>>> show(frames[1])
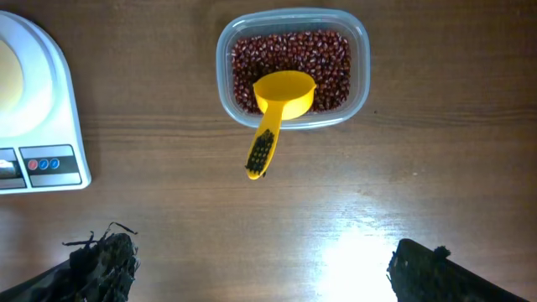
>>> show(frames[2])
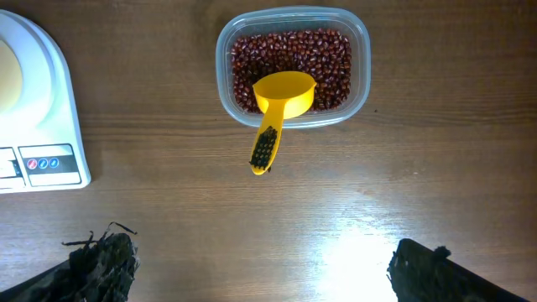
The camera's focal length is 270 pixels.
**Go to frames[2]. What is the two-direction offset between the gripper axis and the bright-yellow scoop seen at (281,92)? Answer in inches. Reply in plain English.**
Translate 0.6 inches to the right and 0.4 inches up.

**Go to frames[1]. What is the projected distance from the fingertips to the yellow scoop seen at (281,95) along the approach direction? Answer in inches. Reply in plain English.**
Something like 8.0 inches.

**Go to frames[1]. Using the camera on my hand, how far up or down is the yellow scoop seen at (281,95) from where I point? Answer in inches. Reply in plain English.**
Offset is 0.3 inches up.

